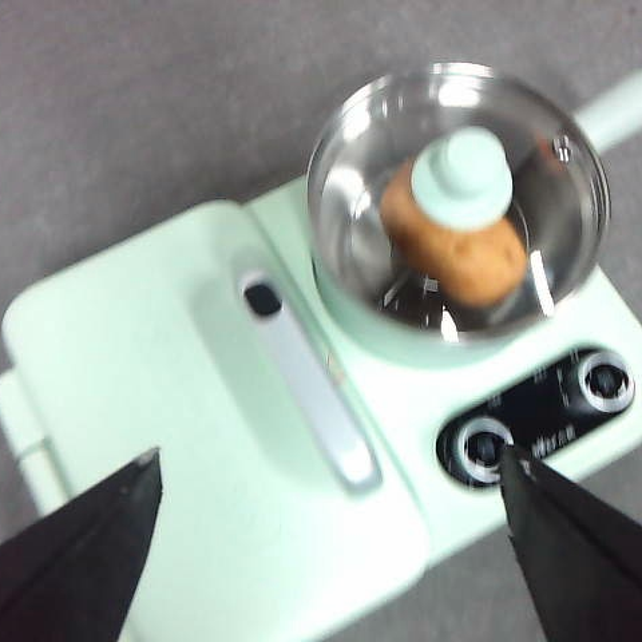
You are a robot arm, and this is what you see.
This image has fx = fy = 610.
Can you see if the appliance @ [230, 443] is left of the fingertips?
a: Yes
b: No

a

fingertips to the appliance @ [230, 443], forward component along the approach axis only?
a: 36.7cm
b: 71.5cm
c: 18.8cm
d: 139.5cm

c

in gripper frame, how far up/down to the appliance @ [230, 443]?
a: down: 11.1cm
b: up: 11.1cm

a

